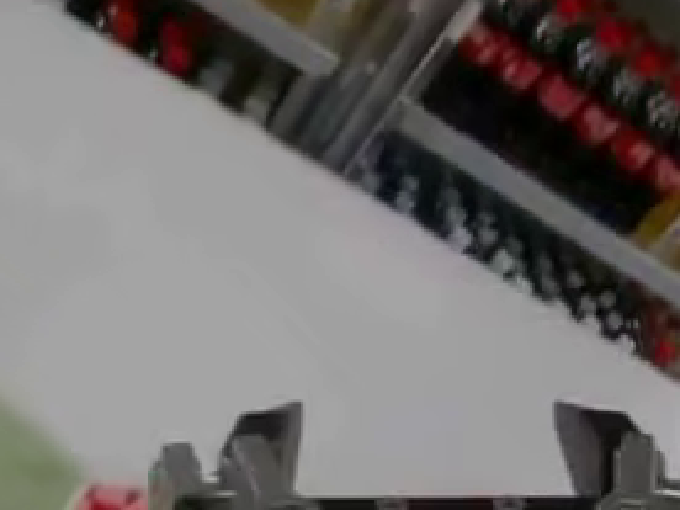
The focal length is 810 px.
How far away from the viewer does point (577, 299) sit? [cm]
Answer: The depth is 134.7 centimetres.
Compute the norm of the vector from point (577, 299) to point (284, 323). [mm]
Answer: Around 983 millimetres, point to point.
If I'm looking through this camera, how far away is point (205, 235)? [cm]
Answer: It's roughly 48.2 centimetres from the lens.
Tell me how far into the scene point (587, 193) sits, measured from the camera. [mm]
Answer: The depth is 1176 millimetres.
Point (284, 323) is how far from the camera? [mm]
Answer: That's 466 millimetres.
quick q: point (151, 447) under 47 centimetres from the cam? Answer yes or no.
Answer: Yes.
